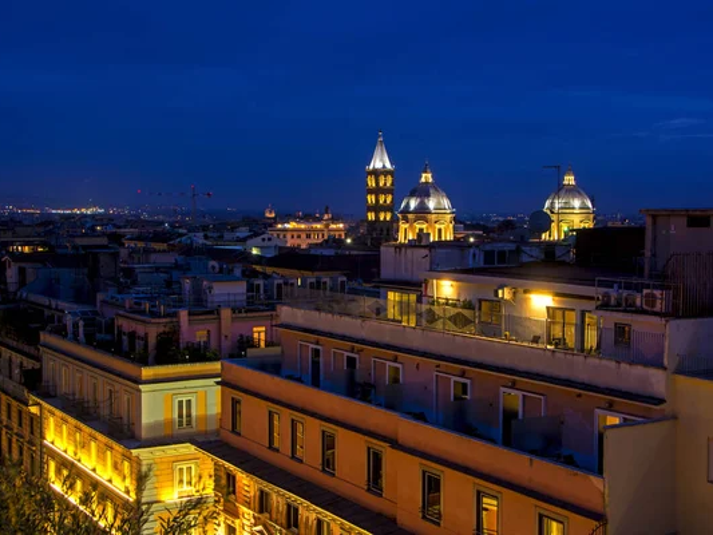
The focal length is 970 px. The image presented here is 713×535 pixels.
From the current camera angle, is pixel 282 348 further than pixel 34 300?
No

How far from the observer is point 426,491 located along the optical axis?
62.3 feet

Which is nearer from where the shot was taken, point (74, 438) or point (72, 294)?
point (74, 438)

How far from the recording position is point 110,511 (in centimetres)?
3234

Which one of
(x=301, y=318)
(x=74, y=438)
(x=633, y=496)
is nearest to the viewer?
(x=633, y=496)

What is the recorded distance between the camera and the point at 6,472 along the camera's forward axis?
53.1 feet

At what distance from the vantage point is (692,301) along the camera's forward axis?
18361mm

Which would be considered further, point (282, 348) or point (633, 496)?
point (282, 348)

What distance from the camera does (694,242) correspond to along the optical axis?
63.8 feet

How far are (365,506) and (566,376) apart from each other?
19.5 feet

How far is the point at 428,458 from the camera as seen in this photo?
18.6 metres

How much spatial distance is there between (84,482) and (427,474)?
18.9 metres

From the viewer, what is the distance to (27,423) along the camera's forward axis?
39836mm

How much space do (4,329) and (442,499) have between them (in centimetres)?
3076

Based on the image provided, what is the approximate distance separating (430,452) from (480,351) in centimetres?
239

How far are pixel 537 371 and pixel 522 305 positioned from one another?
369 cm

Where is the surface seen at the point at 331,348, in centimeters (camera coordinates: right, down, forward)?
(-64, 205, 2457)

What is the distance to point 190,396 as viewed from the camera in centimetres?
3076

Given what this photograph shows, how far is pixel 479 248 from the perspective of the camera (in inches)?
1203

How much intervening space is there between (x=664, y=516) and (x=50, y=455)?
27103mm

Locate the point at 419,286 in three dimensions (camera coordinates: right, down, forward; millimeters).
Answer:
(1914, 591, 29609)

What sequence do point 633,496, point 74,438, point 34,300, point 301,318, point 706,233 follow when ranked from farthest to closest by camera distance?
1. point 34,300
2. point 74,438
3. point 301,318
4. point 706,233
5. point 633,496

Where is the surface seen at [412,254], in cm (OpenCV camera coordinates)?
(180, -41, 3120)
